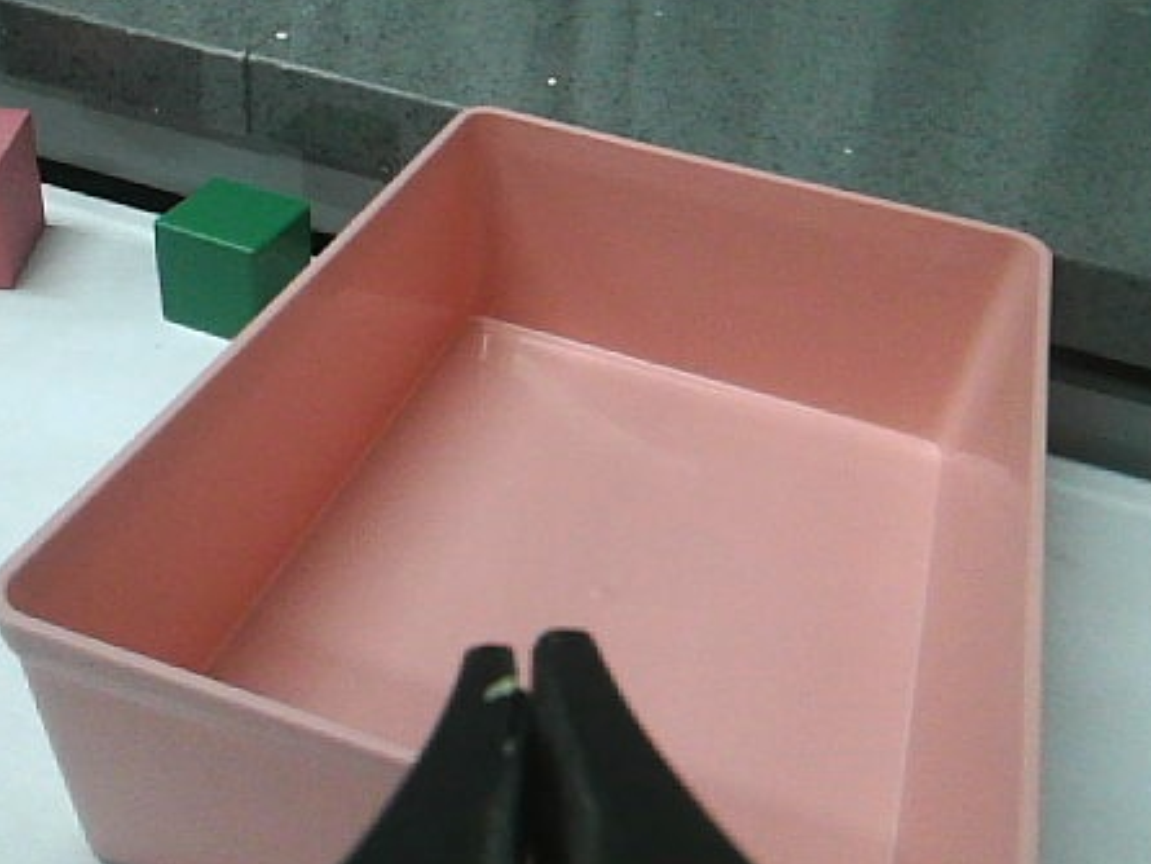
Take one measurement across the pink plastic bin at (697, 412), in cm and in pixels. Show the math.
Actual span ≈ 24.6 cm
Edges: (101, 473), (1038, 608)
Apparent span = sqrt((1038 - 101)^2 + (608 - 473)^2) = 947 px
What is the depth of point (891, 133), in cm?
58.1
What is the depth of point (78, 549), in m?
0.324
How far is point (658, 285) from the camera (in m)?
0.546
